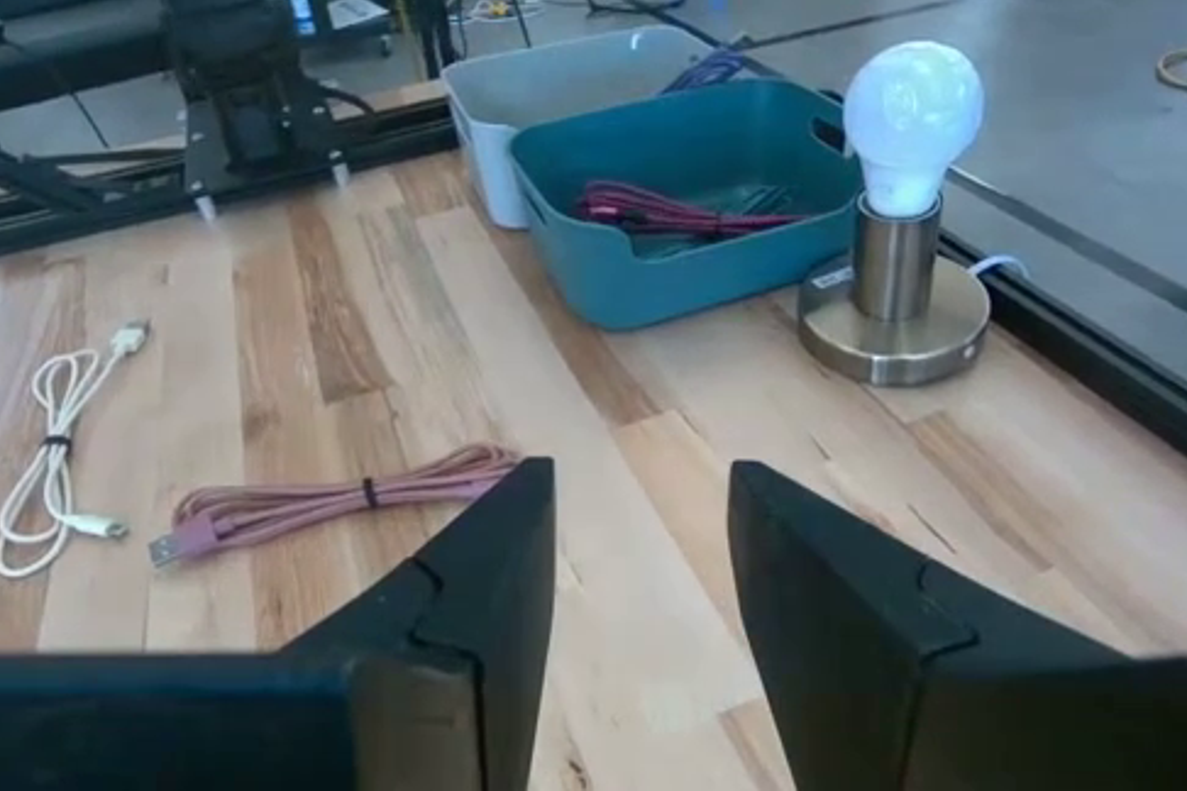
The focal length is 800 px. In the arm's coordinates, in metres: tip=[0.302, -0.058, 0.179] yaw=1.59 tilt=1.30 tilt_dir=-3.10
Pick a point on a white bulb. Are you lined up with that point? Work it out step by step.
White bulb: at (904, 145)
Where the gripper would land if lowered vertically: below the picture
Gap right in the picture ≈ 0.130 m
Gap up in the picture ≈ 0.257 m
Picture right, in the arm's axes = (cos(yaw), sin(yaw)) = (cos(1.59), sin(1.59)) = (-0.019, 1.000)
Picture up, in the arm's axes = (-sin(yaw), cos(yaw)) = (-1.000, -0.019)
Move = gap right × picture right + gap up × picture up = 0.130 × (-0.019, 1.000) + 0.257 × (-1.000, -0.019) = (-0.259, 0.125) m
Target = tip + move = (0.302, -0.058) + (-0.259, 0.125) = (0.043, 0.067) m
Length of the move = √((-0.259)² + 0.125²) = 0.288 m
Lined up (within 0.02 m)? 0.288 ≥ 0.02, so no
